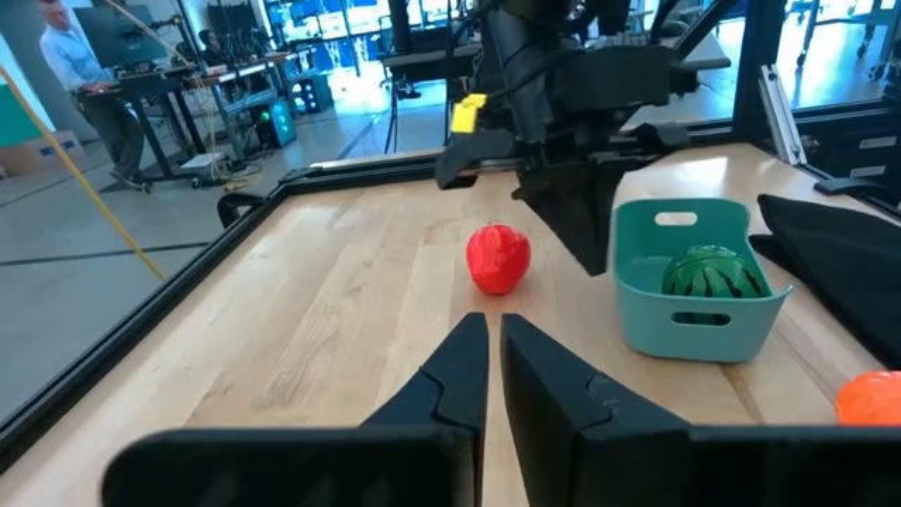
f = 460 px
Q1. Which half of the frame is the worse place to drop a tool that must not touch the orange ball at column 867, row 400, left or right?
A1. right

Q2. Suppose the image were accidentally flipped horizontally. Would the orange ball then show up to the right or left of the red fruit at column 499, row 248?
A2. left

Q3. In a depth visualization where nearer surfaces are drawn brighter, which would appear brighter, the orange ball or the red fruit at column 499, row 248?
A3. the orange ball

